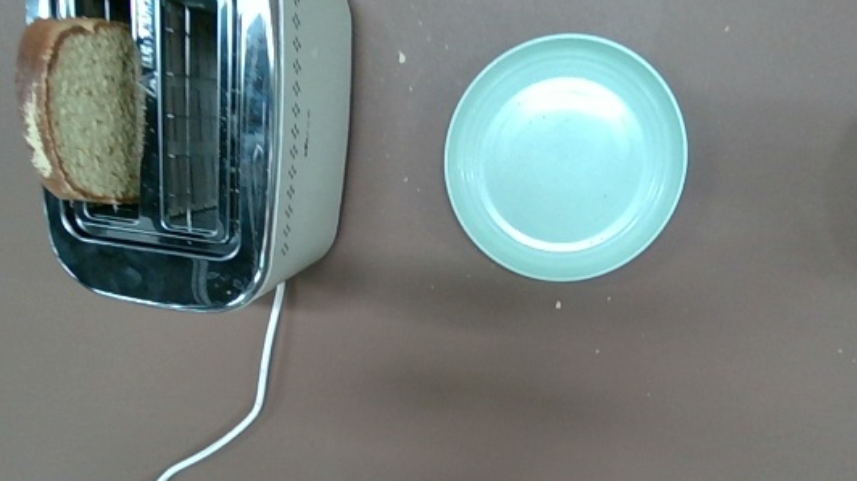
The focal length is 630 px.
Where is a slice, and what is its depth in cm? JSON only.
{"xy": [79, 68], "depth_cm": 34.9}
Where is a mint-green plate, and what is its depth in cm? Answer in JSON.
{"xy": [566, 140], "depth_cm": 52.5}
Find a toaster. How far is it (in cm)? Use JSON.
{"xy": [237, 20], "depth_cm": 35.7}
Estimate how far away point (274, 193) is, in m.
0.394
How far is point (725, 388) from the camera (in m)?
0.586
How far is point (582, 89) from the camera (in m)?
0.510
